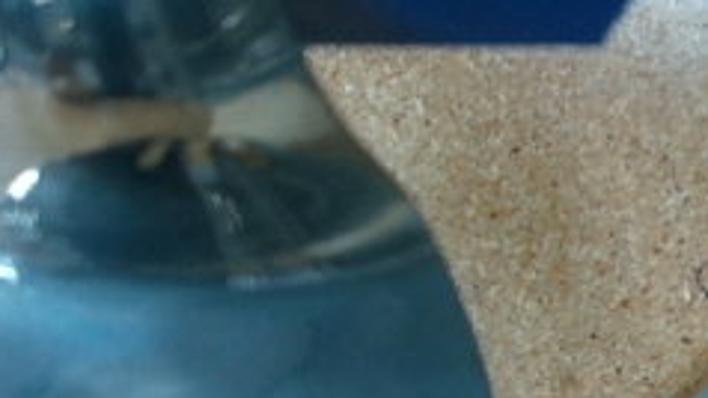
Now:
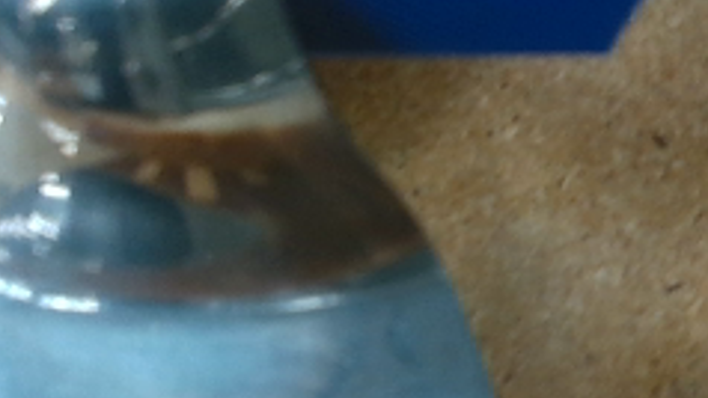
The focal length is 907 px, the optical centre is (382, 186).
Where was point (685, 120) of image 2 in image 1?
out of view
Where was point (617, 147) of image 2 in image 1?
out of view
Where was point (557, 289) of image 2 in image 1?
out of view
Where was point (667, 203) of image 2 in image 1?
out of view
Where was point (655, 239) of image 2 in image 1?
out of view
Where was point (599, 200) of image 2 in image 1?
out of view
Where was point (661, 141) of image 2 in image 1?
out of view
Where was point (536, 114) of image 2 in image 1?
out of view
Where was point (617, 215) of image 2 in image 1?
out of view
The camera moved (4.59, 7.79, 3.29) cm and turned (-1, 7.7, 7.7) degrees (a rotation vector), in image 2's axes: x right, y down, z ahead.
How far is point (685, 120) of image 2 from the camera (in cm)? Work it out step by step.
Match in image 1: out of view, so can't triangulate
Depth ≈ 14.5 cm
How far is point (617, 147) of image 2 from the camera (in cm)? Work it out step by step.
Match in image 1: out of view, so can't triangulate
Depth ≈ 14.5 cm
